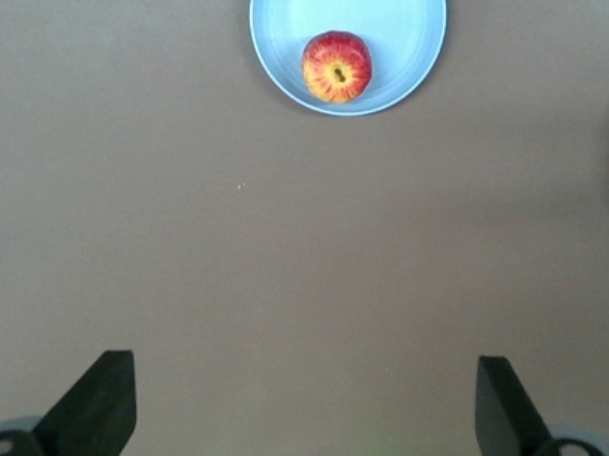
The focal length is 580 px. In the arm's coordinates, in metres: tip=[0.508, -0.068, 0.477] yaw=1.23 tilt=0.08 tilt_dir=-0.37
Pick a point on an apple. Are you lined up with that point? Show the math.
Apple: at (335, 59)
Spot straight below the gripper: (334, 155)
Gap right in the image ≈ 0.004 m
Gap up in the image ≈ 0.103 m
Image right, in the arm's axes = (cos(yaw), sin(yaw)) = (cos(1.23), sin(1.23)) = (0.334, 0.942)
Image up, in the arm's axes = (-sin(yaw), cos(yaw)) = (-0.942, 0.334)
Move = gap right × image right + gap up × image up = 0.004 × (0.334, 0.942) + 0.103 × (-0.942, 0.334) = (-0.096, 0.038) m
Target = tip + move = (0.508, -0.068) + (-0.096, 0.038) = (0.412, -0.030) m
Distance to move = √((-0.096)² + 0.038²) = 0.103 m
Lined up (within 0.02 m)? 0.103 ≥ 0.02, so no
